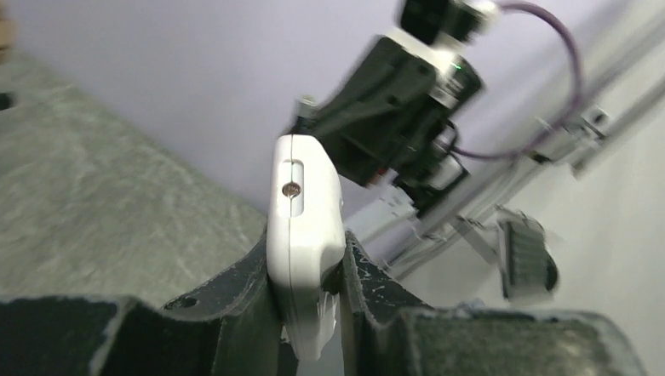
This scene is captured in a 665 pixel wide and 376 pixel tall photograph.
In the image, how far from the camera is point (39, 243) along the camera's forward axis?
0.464 metres

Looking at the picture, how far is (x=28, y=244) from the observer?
455 mm

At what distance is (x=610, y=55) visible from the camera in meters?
0.717

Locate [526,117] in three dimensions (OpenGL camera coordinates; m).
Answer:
(0.434, 0.157, -0.821)

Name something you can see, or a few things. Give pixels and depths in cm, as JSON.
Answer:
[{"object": "remote control", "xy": [306, 224], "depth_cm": 9.5}]

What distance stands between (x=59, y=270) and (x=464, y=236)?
2.543ft

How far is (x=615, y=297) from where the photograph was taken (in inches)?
44.51

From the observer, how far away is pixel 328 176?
10.7cm

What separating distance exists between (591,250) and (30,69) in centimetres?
144.6

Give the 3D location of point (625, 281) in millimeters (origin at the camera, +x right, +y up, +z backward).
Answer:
(892, -284, -1108)

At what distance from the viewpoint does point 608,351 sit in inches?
1.25

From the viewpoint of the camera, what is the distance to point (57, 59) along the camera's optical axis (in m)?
0.749

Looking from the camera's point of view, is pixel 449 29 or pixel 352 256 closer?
pixel 352 256

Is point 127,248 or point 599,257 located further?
point 599,257

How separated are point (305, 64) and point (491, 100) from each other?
0.408 m

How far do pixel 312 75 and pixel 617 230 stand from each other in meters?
0.978

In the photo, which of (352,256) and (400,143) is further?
(400,143)

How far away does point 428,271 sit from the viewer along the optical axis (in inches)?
42.95
